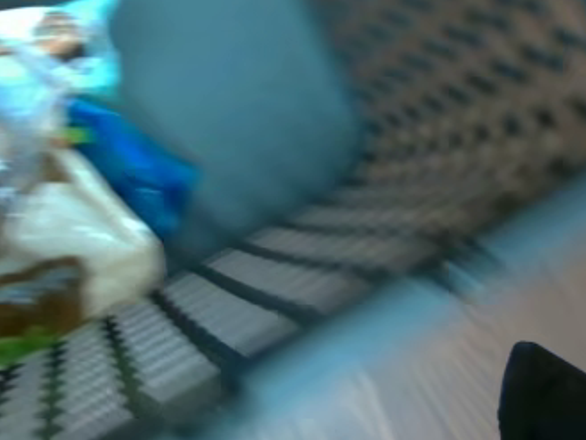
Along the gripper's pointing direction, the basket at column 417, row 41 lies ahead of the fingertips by 13 inches.
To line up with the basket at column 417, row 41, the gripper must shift right.
